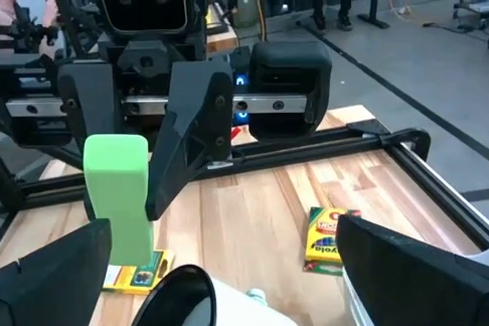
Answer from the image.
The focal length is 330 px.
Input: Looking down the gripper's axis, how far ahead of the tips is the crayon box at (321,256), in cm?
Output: 26.8
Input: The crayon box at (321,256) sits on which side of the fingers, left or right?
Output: right
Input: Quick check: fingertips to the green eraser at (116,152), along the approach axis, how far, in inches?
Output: 0.4
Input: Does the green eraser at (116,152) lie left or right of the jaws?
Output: left
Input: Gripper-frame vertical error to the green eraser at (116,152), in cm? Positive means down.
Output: -2.5
